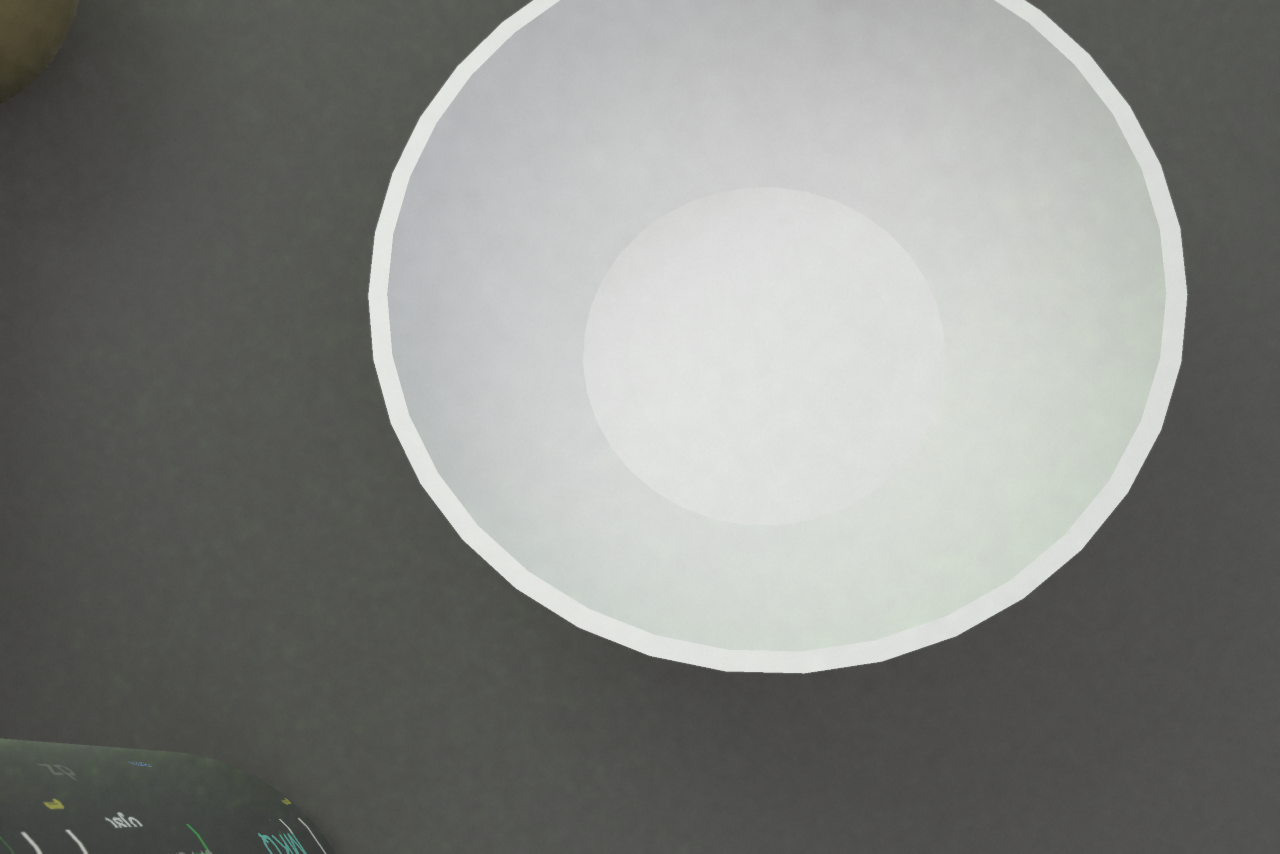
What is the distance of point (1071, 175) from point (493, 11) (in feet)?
0.409

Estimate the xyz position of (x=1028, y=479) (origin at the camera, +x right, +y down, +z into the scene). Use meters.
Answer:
(0.062, 0.008, 0.193)

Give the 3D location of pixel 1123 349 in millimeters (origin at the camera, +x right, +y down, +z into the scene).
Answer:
(75, -12, 187)

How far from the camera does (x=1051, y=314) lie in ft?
0.671

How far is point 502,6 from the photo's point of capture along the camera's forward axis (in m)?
0.254

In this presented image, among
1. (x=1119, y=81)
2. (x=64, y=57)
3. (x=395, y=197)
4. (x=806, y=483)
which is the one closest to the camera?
(x=395, y=197)

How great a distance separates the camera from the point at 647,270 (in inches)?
9.02

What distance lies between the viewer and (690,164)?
0.754 ft

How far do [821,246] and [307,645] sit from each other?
120 mm

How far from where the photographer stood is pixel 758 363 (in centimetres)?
22.2

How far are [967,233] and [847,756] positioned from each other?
9.5 cm

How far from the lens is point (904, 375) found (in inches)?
8.63

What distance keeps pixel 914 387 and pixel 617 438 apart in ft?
0.179

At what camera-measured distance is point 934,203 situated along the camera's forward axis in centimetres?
22.1

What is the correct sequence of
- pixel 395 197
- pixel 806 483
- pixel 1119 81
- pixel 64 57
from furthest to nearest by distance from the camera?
pixel 64 57 > pixel 1119 81 > pixel 806 483 > pixel 395 197

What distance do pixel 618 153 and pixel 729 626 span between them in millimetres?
93

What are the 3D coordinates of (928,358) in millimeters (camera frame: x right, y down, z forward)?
(53, -12, 219)

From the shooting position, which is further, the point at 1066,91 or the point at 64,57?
the point at 64,57

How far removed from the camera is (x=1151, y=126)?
9.22 inches

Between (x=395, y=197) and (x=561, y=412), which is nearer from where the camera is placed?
(x=395, y=197)

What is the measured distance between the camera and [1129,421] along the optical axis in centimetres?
17.7

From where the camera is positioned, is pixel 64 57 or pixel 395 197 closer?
pixel 395 197

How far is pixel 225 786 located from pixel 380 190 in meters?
0.119
